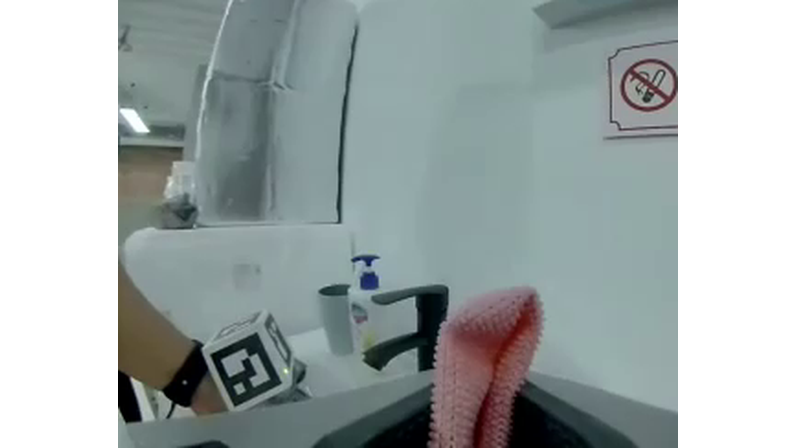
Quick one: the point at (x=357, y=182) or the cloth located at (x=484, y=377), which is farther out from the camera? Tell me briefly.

The point at (x=357, y=182), I'd say.

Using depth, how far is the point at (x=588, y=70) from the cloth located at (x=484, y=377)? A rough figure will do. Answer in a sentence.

That's roughly 0.36 m.

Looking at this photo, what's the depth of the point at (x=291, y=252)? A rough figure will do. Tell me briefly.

Around 0.67 m.

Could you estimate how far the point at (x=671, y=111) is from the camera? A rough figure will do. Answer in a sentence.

It's about 0.18 m away.

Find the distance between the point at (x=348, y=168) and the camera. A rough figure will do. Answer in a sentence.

Its depth is about 0.77 m.

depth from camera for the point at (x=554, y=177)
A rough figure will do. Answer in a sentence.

It's about 0.30 m away.

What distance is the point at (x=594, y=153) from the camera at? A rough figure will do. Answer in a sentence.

It's roughly 0.26 m from the lens.

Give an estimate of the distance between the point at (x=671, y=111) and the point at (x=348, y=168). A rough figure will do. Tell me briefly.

About 0.72 m, straight-line.

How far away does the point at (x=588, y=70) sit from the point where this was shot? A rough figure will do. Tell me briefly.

0.26 m or so.

